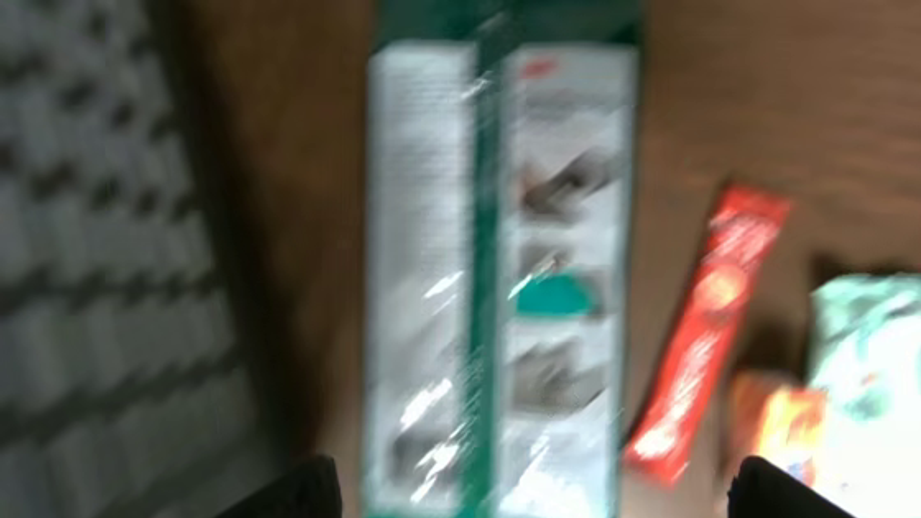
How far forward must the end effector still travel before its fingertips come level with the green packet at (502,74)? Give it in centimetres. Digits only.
21.2
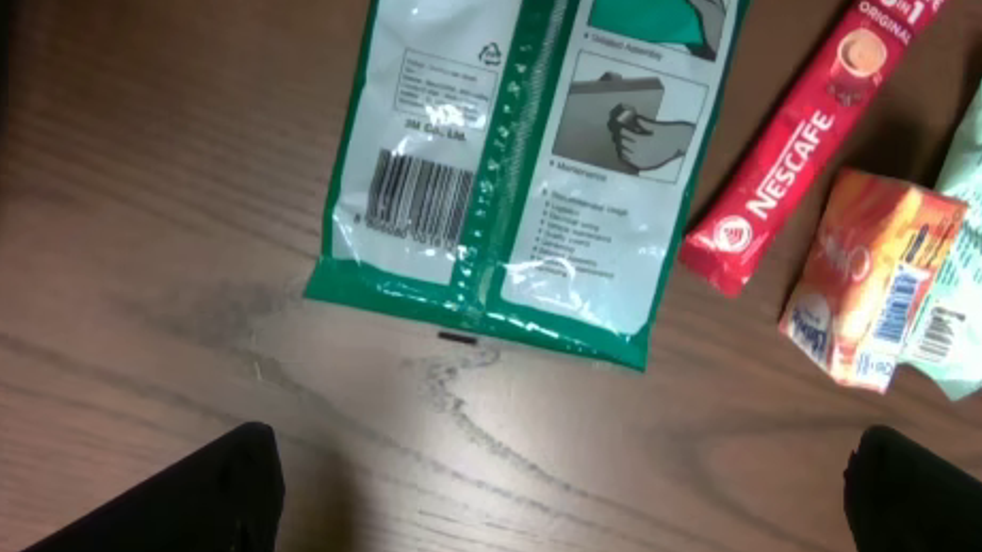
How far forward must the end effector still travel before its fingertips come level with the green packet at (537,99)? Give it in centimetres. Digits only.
17.4
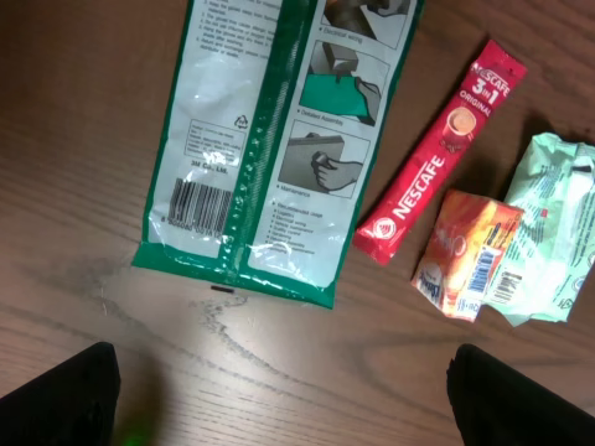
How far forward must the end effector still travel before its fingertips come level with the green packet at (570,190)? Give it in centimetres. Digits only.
17.2
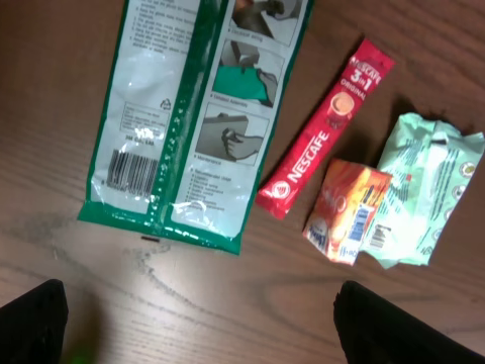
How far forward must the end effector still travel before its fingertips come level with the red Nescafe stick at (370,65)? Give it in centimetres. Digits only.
20.1
